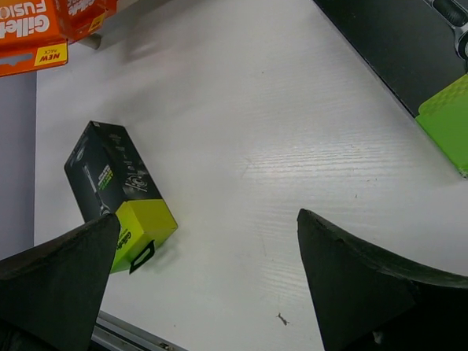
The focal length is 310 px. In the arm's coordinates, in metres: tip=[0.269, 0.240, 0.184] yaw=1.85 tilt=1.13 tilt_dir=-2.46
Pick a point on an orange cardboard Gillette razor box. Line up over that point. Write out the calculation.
Orange cardboard Gillette razor box: pixel (20, 33)
Where the gripper would land: (328, 216)
Gap right in the image: about -0.184 m
Gap up in the image: about 0.156 m
Image right, in the arm's axes = (cos(yaw), sin(yaw)) = (cos(1.85), sin(1.85)) = (-0.276, 0.961)
Image up, in the arm's axes = (-sin(yaw), cos(yaw)) = (-0.961, -0.276)
Move = gap right * image right + gap up * image up = -0.184 * (-0.276, 0.961) + 0.156 * (-0.961, -0.276) = (-0.099, -0.220) m
Target = tip + move = (0.269, 0.240) + (-0.099, -0.220) = (0.170, 0.020) m
Length of the move = sqrt((-0.099)^2 + (-0.220)^2) = 0.241 m
Lined up before moving (within 0.02 m)? 0.241 >= 0.02, so no
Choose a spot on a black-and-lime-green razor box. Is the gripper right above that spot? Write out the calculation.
Black-and-lime-green razor box: pixel (409, 31)
Where the gripper would land: (328, 216)
Gap right in the image: about 0.078 m
Gap up in the image: about 0.113 m
Image right, in the arm's axes = (cos(yaw), sin(yaw)) = (cos(1.85), sin(1.85)) = (-0.276, 0.961)
Image up, in the arm's axes = (-sin(yaw), cos(yaw)) = (-0.961, -0.276)
Move = gap right * image right + gap up * image up = 0.078 * (-0.276, 0.961) + 0.113 * (-0.961, -0.276) = (-0.130, 0.044) m
Target = tip + move = (0.269, 0.240) + (-0.130, 0.044) = (0.139, 0.284) m
Length of the move = sqrt((-0.130)^2 + 0.044^2) = 0.137 m
Lined up (within 0.02 m)? 0.137 >= 0.02, so no
